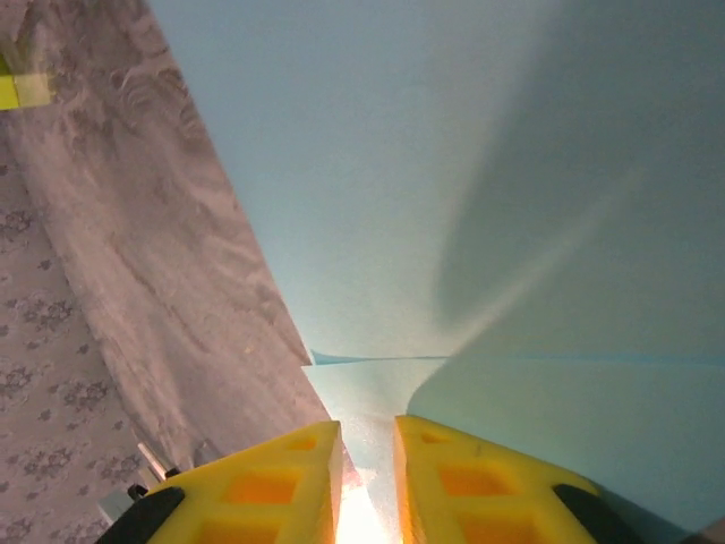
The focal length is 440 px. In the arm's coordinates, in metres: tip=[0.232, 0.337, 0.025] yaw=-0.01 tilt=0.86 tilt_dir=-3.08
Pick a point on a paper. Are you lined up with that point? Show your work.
Paper: at (453, 170)
Going straight down, the gripper lands at: (394, 421)
Error right in the picture: about 0.010 m
Error up in the picture: about 0.058 m
Picture right, in the arm's axes = (cos(yaw), sin(yaw)) = (cos(-0.01), sin(-0.01)) = (1.000, -0.010)
Picture up, in the arm's axes = (-sin(yaw), cos(yaw)) = (0.010, 1.000)
Move = error right * picture right + error up * picture up = 0.010 * (1.000, -0.010) + 0.058 * (0.010, 1.000) = (0.011, 0.058) m
Target = tip + move = (0.232, 0.337) + (0.011, 0.058) = (0.243, 0.395) m
Length of the move = sqrt(0.011^2 + 0.058^2) = 0.059 m
Lined up (within 0.02 m)? 0.059 >= 0.02, so no
